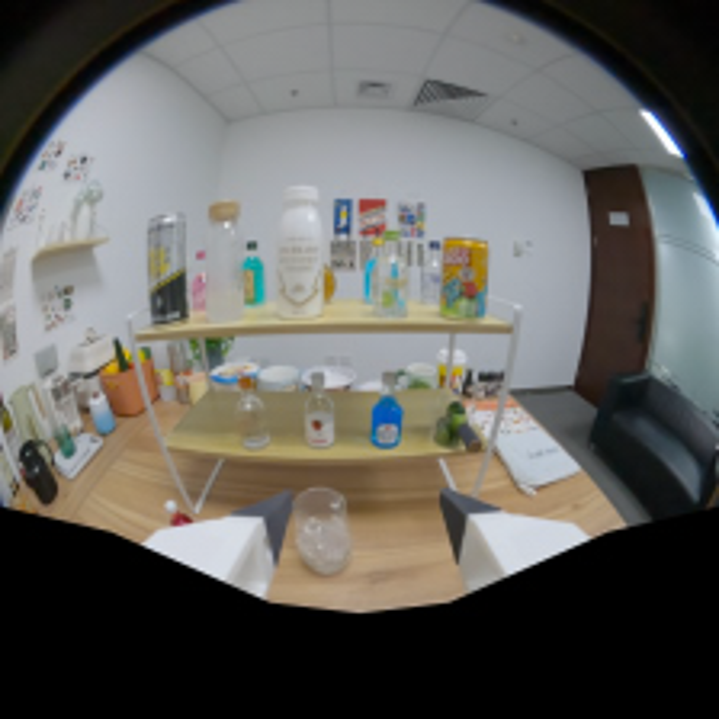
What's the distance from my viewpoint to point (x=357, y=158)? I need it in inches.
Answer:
68.0 inches
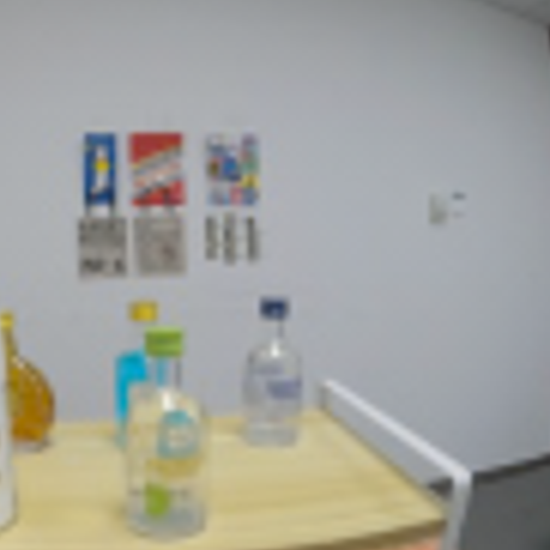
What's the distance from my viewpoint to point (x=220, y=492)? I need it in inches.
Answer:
10.8 inches
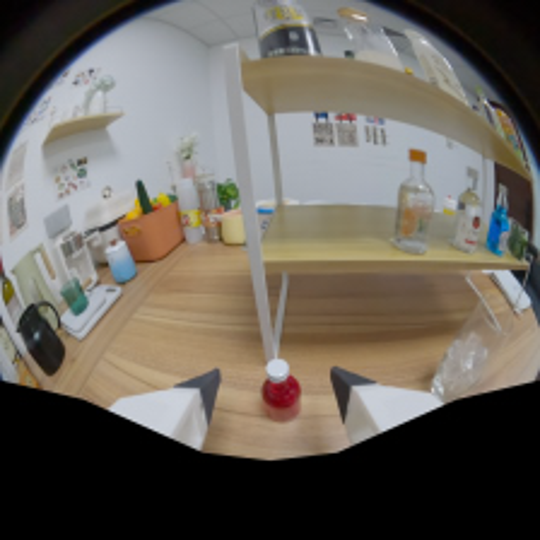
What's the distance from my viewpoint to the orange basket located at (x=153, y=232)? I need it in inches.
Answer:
21.0 inches
